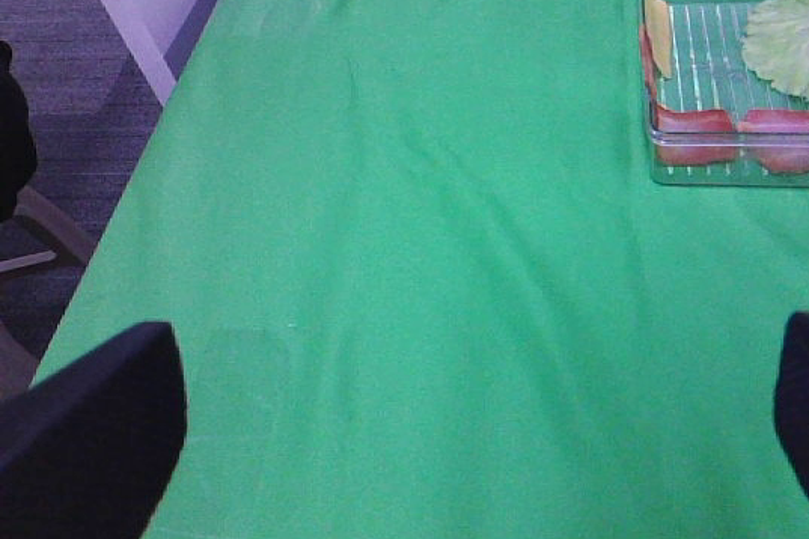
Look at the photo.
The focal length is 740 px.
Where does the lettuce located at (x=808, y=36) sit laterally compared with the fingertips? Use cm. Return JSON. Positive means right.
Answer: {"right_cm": 21.7}
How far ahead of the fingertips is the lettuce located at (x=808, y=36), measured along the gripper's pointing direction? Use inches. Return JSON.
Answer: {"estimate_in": 14.8}
